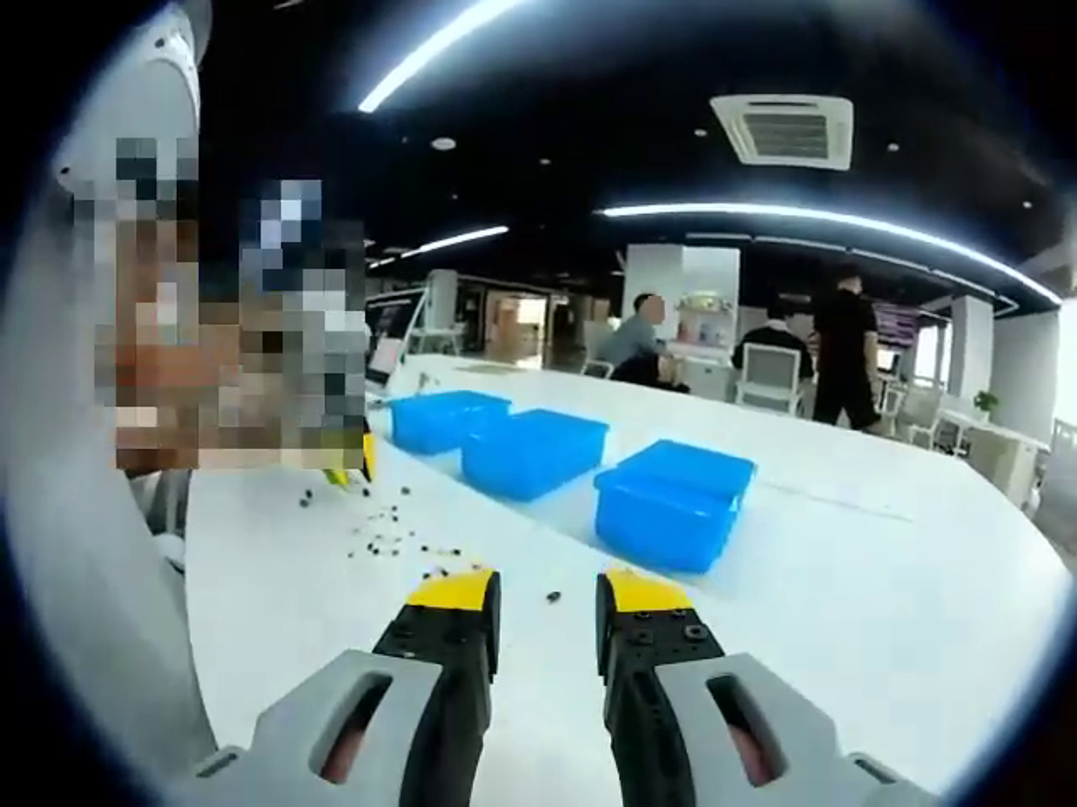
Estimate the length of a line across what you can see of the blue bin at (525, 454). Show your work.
Physical span ≈ 17.3 cm
Opposite edges: (463, 455), (601, 455)
Apparent span = 601 - 463 = 138 px
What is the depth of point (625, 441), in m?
0.579
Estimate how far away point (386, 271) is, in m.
4.516
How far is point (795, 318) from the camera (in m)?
3.818
